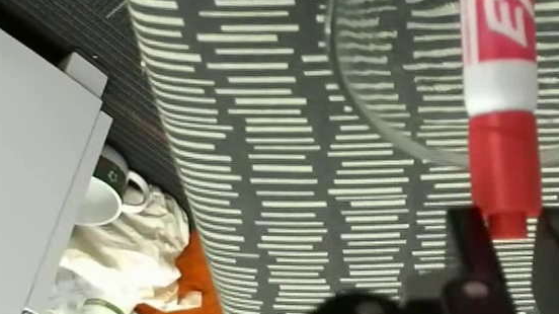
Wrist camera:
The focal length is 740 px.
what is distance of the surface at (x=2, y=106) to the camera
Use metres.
~0.82m.
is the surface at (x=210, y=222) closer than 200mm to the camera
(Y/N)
N.
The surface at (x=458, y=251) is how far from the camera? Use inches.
~6in.
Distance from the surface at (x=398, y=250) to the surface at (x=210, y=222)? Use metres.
~0.08m.
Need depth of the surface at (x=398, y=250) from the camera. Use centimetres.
~33cm.
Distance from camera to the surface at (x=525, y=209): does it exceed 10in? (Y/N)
N.
